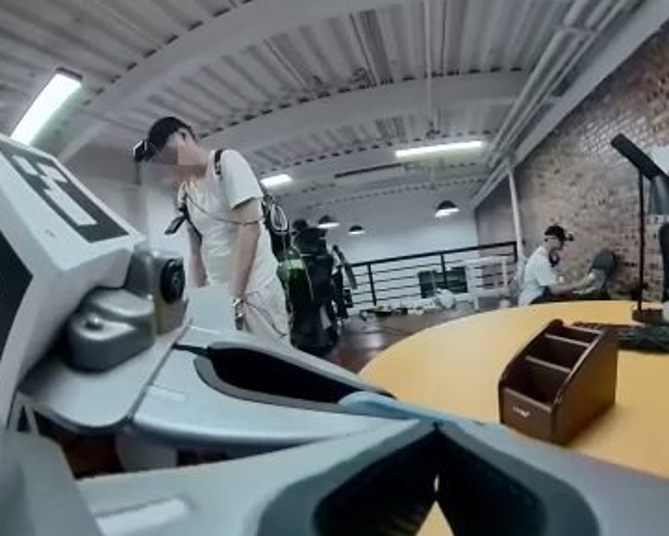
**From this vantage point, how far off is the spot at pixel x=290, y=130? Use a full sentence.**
Judging by eye, the spot at pixel x=290, y=130 is 3.45 m from the camera.

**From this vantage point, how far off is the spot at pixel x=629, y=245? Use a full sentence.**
Judging by eye, the spot at pixel x=629, y=245 is 1.49 m from the camera.

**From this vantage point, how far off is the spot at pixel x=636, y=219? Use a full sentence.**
Judging by eye, the spot at pixel x=636, y=219 is 1.36 m from the camera.

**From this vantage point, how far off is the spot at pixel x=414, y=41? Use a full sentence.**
Judging by eye, the spot at pixel x=414, y=41 is 2.25 m from the camera.

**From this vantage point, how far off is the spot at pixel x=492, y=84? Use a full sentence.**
Judging by eye, the spot at pixel x=492, y=84 is 2.56 m from the camera.

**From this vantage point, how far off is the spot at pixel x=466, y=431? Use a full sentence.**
Judging by eye, the spot at pixel x=466, y=431 is 0.08 m from the camera.

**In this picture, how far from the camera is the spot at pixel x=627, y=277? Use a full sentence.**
The spot at pixel x=627, y=277 appears at a camera distance of 1.55 m.

